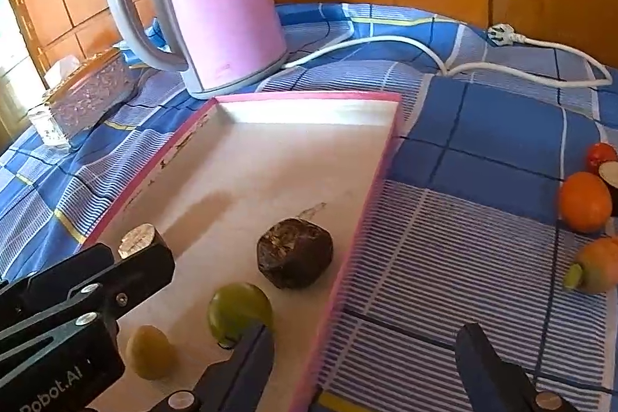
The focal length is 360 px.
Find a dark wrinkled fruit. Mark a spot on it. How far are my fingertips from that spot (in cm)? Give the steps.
Where the fingertips would meet: at (365, 331), depth ≈ 12.9 cm
Dark wrinkled fruit: at (295, 250), depth ≈ 17.7 cm
Ahead = object depth − fingertip depth = 17.7 − 12.9 = 4.8 cm
Right of the fingertips ≈ -3.5 cm
Down from the fingertips ≈ -2.8 cm
Total distance = √(ahead² + right² + down²) = √(4.8² + (-3.5)² + (-2.8)²) = 6.6 cm
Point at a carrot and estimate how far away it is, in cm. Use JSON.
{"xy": [605, 261], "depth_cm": 15.6}
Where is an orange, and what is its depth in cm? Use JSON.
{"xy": [586, 206], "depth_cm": 18.7}
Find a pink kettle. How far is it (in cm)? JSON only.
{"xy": [214, 6], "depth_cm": 30.0}
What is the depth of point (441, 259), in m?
0.20
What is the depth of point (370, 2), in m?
0.44
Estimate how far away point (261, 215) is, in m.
0.23
